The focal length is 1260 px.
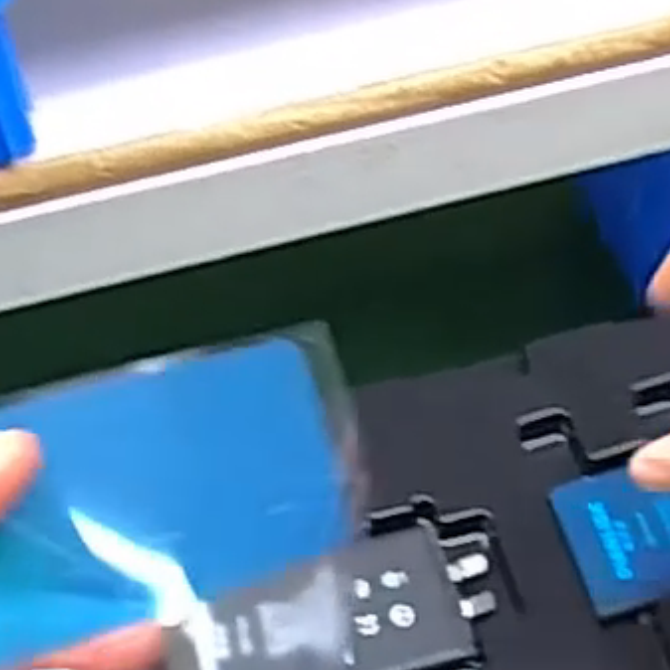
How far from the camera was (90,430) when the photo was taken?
0.228 m

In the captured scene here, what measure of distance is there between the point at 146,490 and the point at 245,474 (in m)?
0.020

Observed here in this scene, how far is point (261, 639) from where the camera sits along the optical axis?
361mm

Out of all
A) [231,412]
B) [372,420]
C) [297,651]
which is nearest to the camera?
[231,412]

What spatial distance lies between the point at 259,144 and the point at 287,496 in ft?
0.575

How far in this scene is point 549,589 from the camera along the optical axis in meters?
0.368

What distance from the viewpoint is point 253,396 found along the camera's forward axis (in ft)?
0.808

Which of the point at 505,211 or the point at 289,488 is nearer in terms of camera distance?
the point at 289,488

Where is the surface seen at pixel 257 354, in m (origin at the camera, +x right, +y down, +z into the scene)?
(-0.015, 0.004, 0.248)

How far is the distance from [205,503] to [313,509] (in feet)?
0.074

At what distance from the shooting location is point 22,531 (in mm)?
220

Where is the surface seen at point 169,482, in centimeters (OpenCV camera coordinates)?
(-3.0, 2.7, 23.5)

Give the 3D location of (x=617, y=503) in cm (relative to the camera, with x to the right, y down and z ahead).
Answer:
(8.5, 5.0, 38.0)

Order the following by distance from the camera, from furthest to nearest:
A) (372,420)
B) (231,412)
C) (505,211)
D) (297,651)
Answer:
1. (505,211)
2. (372,420)
3. (297,651)
4. (231,412)

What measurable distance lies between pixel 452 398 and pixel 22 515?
0.209 metres

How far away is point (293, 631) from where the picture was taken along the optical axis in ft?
1.193

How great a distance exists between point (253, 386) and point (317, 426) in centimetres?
1.6

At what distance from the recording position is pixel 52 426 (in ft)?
0.738

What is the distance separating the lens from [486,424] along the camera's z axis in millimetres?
402

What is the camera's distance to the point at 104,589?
22.8 cm

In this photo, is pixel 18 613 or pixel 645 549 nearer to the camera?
pixel 18 613

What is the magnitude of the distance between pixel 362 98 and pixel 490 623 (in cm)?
16.5

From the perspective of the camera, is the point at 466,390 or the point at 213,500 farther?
the point at 466,390
